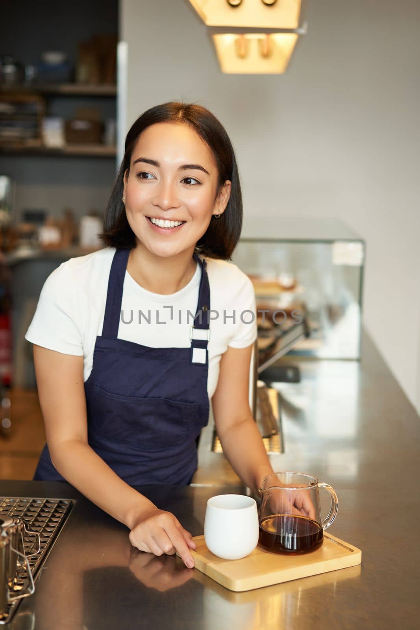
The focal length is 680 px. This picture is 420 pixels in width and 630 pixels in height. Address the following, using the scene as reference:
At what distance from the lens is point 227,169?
4.53 ft

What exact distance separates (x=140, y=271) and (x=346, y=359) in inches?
47.6

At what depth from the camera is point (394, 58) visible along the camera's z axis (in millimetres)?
3170

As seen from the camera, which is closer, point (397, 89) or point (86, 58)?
point (397, 89)

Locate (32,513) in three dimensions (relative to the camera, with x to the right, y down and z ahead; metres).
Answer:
(-0.29, 0.32, 1.10)

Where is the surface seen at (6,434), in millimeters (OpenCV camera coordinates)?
(-1212, 713, 4078)

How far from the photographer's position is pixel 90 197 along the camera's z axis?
4.96m

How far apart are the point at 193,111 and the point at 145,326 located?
420mm

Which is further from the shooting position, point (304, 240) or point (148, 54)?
point (148, 54)

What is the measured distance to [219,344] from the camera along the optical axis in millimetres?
1412

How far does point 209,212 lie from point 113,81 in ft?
11.8

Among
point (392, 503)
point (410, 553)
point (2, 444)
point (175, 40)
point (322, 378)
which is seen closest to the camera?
point (410, 553)

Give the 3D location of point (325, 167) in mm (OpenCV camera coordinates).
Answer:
(553, -707, 3275)

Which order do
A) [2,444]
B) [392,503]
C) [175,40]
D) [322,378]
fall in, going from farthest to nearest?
1. [2,444]
2. [175,40]
3. [322,378]
4. [392,503]

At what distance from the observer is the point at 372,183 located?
10.8 ft

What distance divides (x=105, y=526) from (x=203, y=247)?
2.22ft

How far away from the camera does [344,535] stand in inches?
42.0

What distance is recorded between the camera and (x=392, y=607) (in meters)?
0.85

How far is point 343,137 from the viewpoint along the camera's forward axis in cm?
325

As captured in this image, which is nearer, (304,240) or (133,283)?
(133,283)

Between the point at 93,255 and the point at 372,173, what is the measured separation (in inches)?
87.4

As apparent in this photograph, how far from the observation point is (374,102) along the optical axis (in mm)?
3209

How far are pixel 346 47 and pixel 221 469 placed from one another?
240 cm
